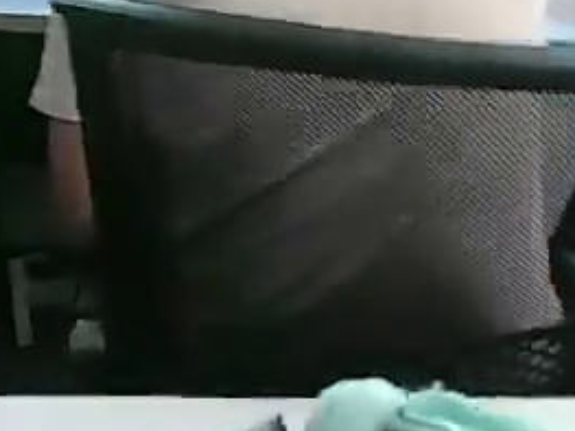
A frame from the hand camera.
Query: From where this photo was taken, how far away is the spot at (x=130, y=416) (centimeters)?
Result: around 52.8 centimeters
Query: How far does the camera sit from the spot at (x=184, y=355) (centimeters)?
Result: around 81.4 centimeters
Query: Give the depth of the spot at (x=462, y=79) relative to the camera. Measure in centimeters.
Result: around 63.7 centimeters
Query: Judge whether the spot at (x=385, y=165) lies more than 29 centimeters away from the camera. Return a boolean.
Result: true
